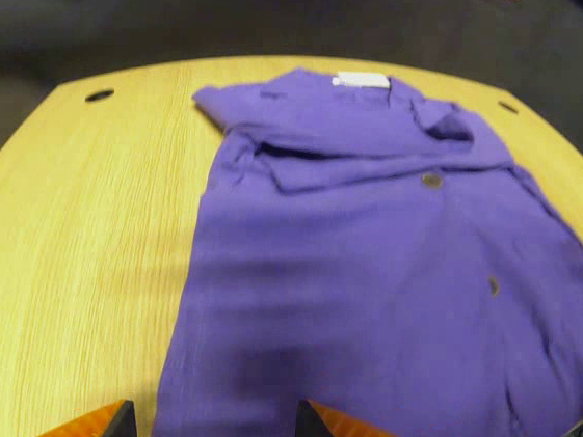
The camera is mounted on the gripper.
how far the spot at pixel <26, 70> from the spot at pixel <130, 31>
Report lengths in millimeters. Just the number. 255
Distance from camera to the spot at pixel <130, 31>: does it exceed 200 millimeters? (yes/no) Yes
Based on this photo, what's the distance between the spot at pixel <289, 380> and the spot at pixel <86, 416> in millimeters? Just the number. 129
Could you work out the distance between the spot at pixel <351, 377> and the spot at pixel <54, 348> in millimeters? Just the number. 222
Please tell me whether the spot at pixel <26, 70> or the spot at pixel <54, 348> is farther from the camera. spot at pixel <26, 70>
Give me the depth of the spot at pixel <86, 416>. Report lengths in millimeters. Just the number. 92
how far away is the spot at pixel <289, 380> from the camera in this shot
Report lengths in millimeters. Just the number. 188
